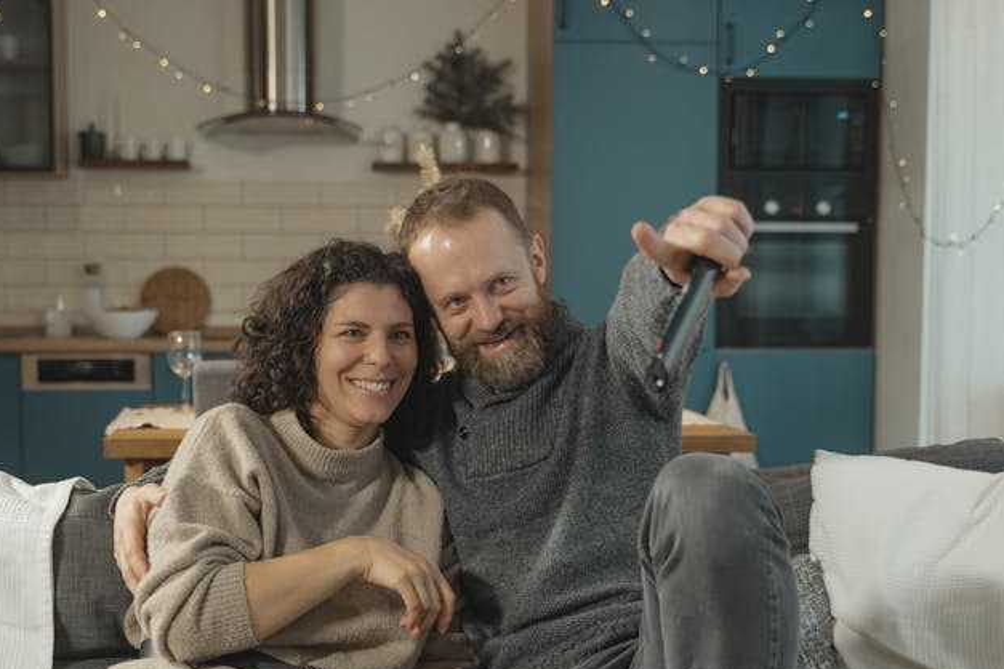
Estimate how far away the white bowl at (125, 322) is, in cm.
510.9
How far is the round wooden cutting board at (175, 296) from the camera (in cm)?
549.6
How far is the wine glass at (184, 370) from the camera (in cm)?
346.9
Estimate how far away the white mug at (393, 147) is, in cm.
545.7
